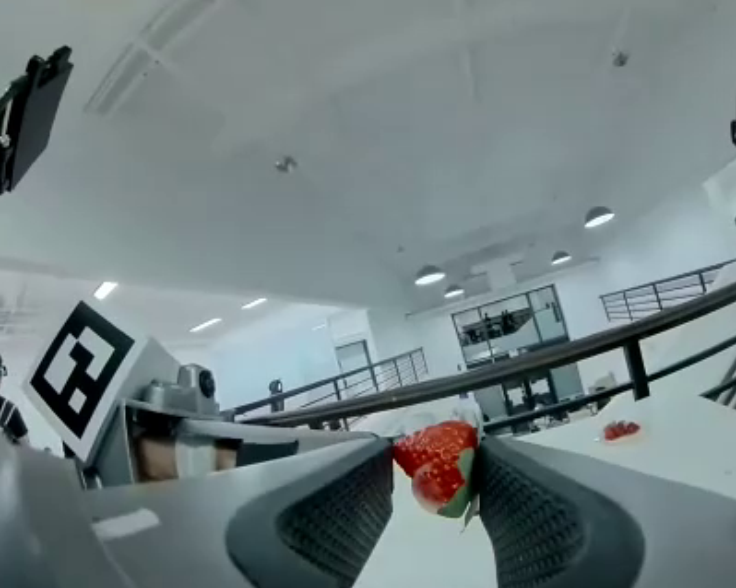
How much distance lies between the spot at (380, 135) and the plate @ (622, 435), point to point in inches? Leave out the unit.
138.9
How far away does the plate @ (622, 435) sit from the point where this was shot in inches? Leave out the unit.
19.4
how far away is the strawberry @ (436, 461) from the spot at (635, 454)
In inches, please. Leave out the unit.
30.0
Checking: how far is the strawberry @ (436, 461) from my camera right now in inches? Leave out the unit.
3.4
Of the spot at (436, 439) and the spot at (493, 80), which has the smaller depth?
spot at (436, 439)
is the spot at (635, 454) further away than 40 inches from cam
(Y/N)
N
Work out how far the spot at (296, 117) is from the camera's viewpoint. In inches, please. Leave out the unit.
105.1
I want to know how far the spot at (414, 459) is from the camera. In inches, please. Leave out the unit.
3.6
